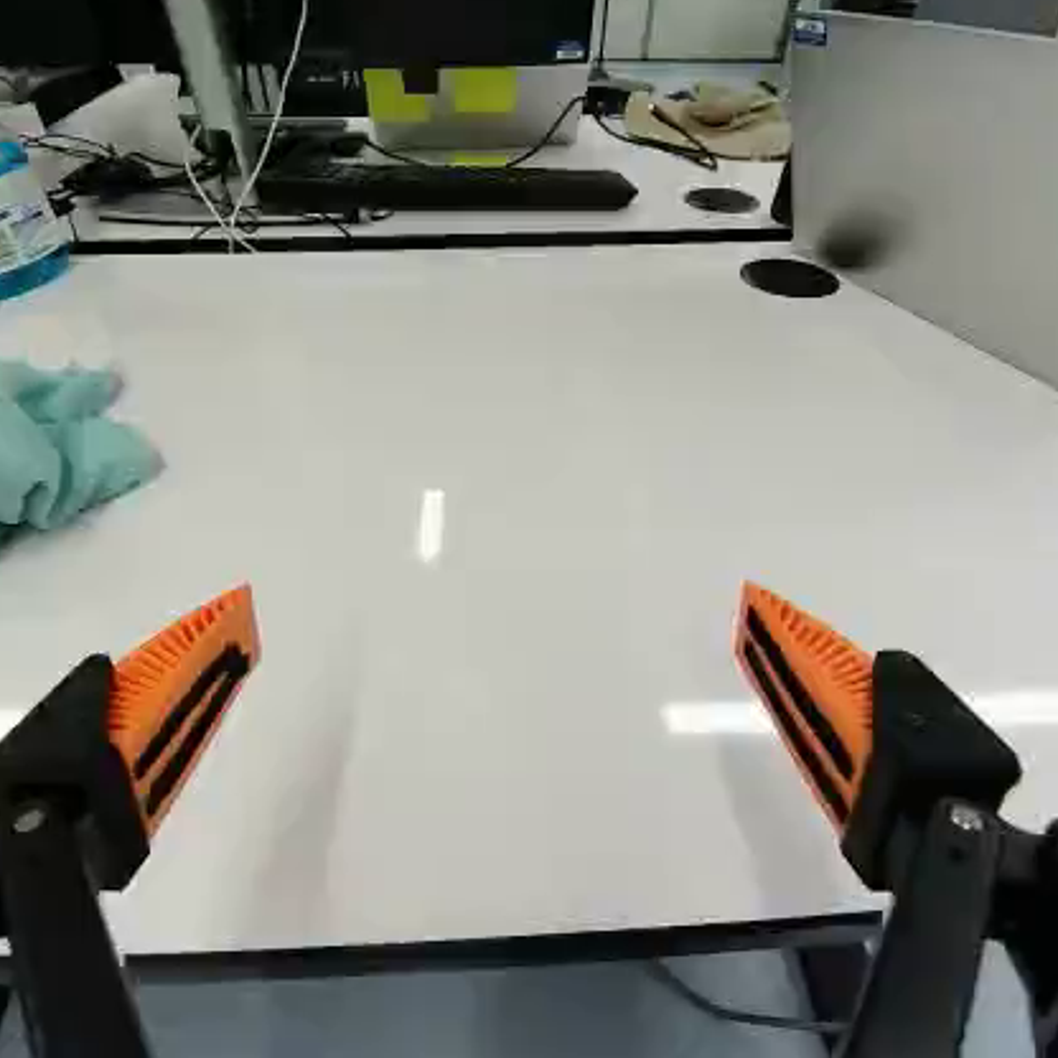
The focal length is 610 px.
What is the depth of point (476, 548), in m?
0.30
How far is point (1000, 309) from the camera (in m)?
0.45
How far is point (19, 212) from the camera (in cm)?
53.1
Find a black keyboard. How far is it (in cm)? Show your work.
Location: (339, 186)
Edges: (258, 189), (631, 185)
Size in the image = √((631 − 258)² + (189 − 185)²) = 373 px
Physical size ≈ 42.8 cm
Depth = focal length × physical size / size in the image = 610 × 42.8 / 373 = 70.0 cm
